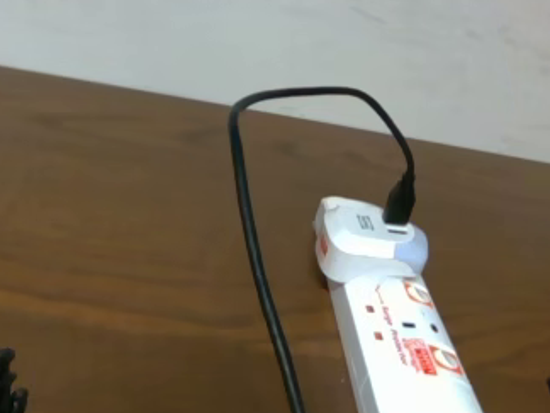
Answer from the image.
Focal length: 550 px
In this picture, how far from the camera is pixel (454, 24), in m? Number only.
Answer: 0.585
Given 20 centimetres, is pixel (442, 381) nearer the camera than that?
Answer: No
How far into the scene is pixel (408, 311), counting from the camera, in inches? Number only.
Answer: 13.6
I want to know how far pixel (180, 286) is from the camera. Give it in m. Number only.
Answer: 0.358
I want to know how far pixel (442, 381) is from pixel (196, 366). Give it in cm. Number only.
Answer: 13.6
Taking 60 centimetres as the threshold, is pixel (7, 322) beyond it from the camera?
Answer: No
